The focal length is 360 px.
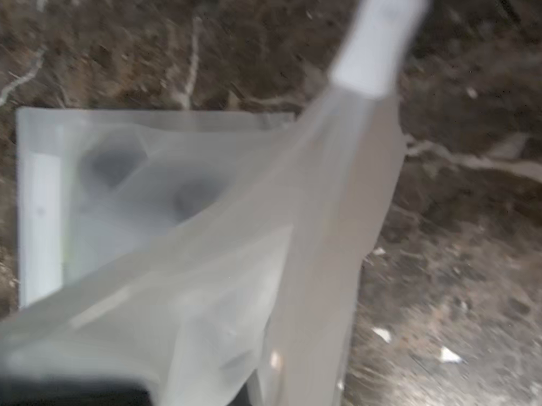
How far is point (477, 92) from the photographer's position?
0.150m

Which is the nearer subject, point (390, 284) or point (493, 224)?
point (493, 224)

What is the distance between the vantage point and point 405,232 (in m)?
0.166

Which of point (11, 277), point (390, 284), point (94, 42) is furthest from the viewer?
point (11, 277)

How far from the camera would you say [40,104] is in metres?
0.338

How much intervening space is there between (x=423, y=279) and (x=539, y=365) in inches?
1.90

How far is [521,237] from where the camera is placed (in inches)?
5.65

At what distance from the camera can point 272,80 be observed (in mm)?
200

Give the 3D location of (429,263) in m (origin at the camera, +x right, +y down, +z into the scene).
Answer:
(0.068, 0.025, 0.161)

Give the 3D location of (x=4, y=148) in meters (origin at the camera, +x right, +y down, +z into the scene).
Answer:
(-0.295, -0.056, 0.385)

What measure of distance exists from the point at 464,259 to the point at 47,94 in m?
0.356

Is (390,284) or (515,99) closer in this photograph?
(515,99)

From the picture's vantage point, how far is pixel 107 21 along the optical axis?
0.907ft

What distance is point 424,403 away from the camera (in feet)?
0.535

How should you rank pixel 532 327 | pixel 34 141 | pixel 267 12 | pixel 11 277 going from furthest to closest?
pixel 11 277, pixel 34 141, pixel 267 12, pixel 532 327

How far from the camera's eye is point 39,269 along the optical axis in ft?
1.165

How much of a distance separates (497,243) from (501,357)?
1.68 inches

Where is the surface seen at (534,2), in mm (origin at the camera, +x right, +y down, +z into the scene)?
(94, -66, 140)

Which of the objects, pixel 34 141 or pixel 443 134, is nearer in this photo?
pixel 443 134

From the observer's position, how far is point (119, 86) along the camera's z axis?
271 mm

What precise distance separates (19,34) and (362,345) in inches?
16.06

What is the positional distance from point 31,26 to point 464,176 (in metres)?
0.389
